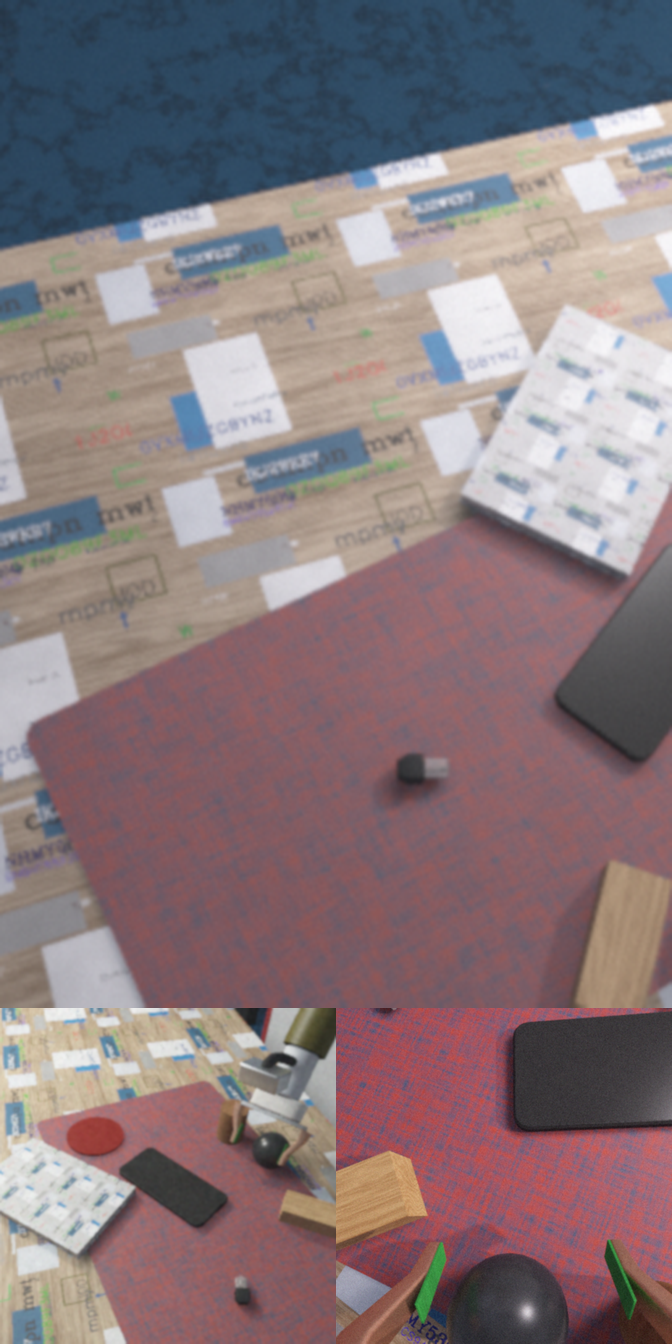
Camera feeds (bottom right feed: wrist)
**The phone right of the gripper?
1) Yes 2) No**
1) Yes

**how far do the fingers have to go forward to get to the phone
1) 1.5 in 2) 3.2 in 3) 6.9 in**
2) 3.2 in

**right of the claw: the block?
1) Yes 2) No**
2) No

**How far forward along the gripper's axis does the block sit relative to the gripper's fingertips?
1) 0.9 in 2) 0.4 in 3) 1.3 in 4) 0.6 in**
3) 1.3 in

